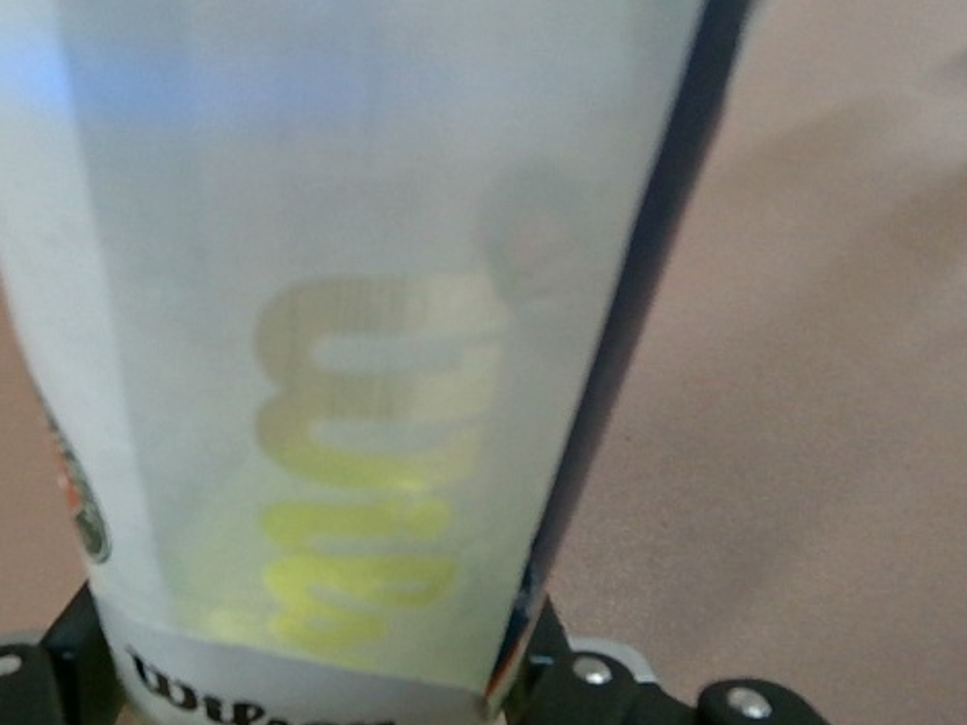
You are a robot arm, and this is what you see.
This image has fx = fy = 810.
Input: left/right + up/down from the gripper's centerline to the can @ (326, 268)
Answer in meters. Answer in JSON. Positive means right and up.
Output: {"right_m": 0.007, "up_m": 0.075}
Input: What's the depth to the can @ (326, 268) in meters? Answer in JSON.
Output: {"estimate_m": 0.065}
